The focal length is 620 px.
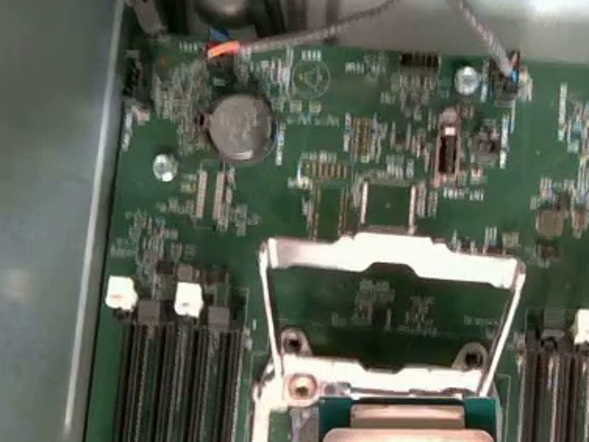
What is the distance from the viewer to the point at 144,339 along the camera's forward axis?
19.8 cm

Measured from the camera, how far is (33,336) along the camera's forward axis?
0.174m

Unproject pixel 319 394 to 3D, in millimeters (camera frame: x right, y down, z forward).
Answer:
(8, 52, 185)

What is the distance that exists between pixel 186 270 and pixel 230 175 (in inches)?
1.30

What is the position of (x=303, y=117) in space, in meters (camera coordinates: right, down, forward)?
(0.003, -0.033, 0.200)

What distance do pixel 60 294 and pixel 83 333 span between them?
19 mm

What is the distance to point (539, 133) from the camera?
0.189 m

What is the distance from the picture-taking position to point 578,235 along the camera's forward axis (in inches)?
7.27

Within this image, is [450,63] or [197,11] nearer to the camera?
[450,63]

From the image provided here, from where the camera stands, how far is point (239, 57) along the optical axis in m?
0.205

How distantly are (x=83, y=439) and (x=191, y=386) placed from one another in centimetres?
4.0

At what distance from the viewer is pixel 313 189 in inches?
7.79

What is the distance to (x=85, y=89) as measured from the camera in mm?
190

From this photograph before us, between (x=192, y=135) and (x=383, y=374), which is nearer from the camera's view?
(x=383, y=374)

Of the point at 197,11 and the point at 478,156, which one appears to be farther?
the point at 197,11

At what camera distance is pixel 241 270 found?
0.199 metres

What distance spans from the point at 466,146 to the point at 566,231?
4.1 centimetres

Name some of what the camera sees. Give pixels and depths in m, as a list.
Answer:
- raised cpu cover (386, 256): 0.139 m
